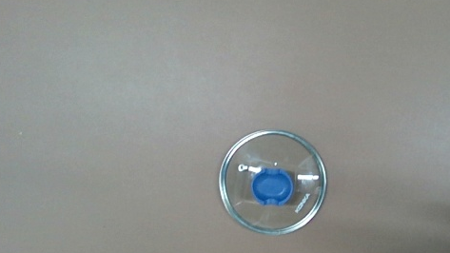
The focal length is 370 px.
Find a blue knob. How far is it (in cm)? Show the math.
Position in the image: (271, 184)
Edge pixels: (251, 186), (293, 186)
Size in the image = 293 - 251 = 42 px
True size ~ 6.3 cm
Distance from the camera = focal length * true size / size in the image = 370 * 6.3 / 42 = 55.5 cm
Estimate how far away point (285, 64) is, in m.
0.596
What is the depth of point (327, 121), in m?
0.601
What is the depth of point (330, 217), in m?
0.612
